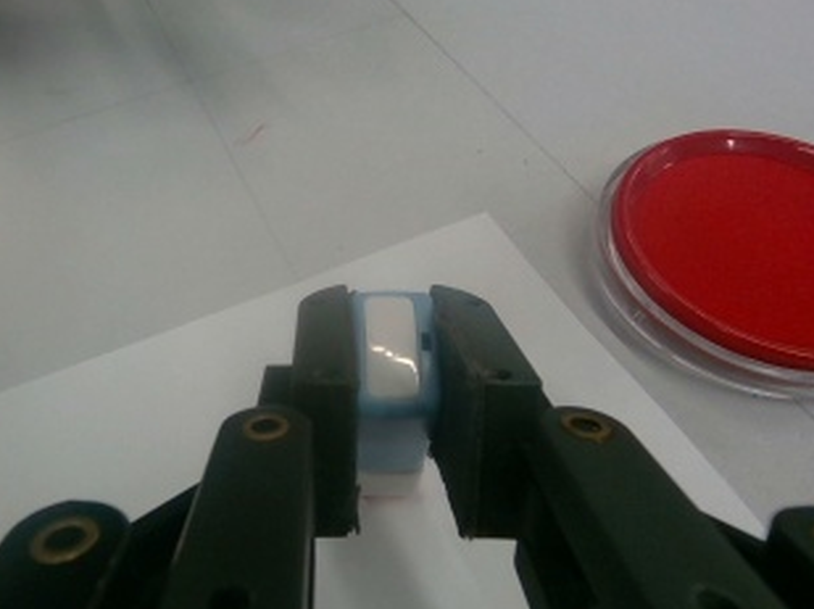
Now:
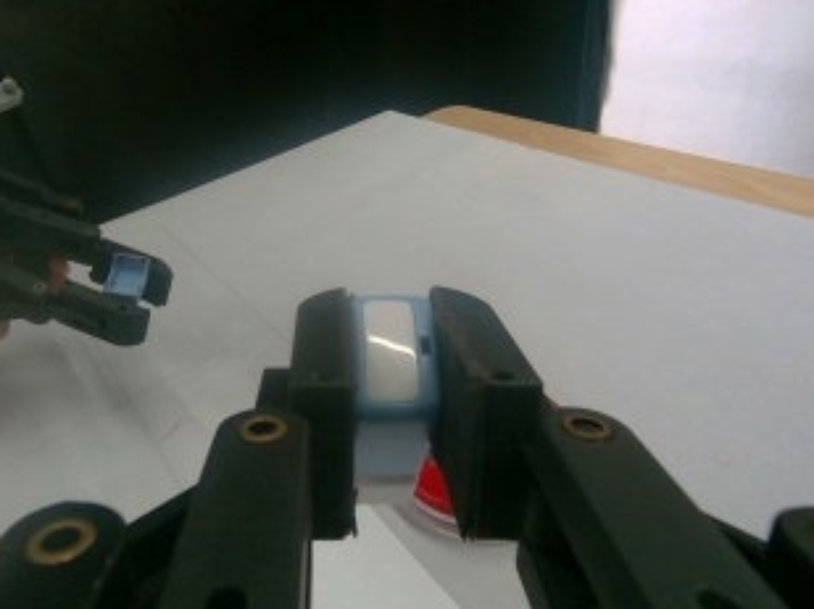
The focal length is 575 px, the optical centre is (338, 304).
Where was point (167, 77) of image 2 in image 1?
out of view
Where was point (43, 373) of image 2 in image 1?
[69, 22]
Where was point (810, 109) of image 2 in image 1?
out of view
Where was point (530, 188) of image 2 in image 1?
out of view
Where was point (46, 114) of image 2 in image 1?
out of view
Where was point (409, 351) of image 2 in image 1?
moved
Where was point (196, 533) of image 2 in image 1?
on the gripper
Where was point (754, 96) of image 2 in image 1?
out of view
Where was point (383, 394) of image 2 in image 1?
moved
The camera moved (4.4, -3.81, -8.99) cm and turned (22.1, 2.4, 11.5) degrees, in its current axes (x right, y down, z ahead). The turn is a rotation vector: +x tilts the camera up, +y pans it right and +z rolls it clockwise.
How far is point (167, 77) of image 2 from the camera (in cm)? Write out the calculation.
Match in image 1: out of view, so can't triangulate
Depth ≈ 114.2 cm
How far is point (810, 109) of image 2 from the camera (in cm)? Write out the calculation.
Match in image 1: out of view, so can't triangulate
Depth ≈ 130.5 cm
